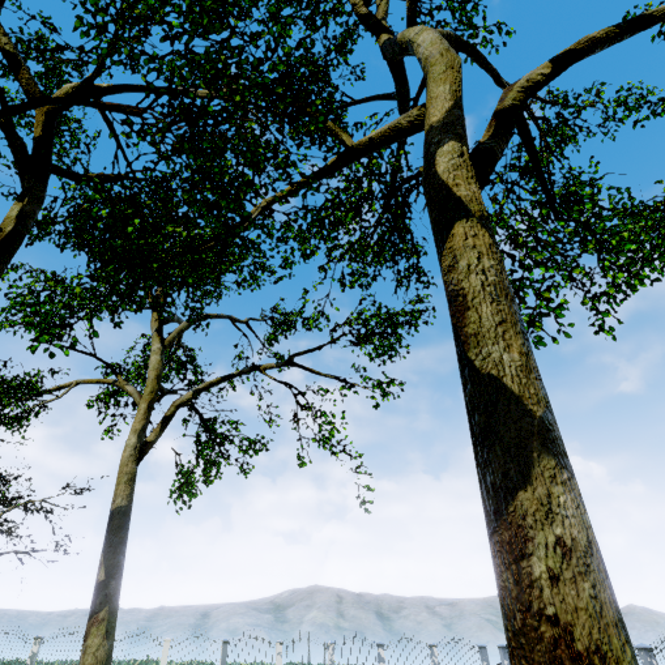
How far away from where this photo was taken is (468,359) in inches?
180

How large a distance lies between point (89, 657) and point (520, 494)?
19503mm

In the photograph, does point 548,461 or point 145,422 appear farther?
point 145,422

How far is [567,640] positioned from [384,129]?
8.67 m

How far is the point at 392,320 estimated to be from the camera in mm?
25038

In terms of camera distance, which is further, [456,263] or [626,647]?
[456,263]

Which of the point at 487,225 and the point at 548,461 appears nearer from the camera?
the point at 548,461

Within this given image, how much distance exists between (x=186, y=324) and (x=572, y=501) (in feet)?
84.3

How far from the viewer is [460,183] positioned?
5.65m

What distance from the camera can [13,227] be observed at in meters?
8.51

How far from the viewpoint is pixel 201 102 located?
29.5 ft

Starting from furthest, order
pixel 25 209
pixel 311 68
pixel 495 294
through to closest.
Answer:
1. pixel 311 68
2. pixel 25 209
3. pixel 495 294

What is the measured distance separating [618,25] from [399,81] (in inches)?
270

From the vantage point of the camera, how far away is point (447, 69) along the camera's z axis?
7.20 metres

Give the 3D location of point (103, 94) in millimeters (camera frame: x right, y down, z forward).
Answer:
(-6571, -6858, 11079)

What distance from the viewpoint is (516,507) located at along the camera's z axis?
374cm

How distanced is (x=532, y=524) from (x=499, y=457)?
0.56 m

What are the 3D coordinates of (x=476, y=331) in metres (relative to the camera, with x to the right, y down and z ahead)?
(1.52, -0.04, 4.59)

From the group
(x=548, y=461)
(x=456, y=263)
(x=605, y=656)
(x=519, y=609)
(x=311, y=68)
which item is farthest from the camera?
(x=311, y=68)

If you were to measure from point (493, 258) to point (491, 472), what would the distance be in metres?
2.41

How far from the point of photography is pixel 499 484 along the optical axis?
3.93 metres

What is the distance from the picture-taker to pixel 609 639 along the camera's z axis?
3.30 metres

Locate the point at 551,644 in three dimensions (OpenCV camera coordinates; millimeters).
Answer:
(1544, 2193, 3279)
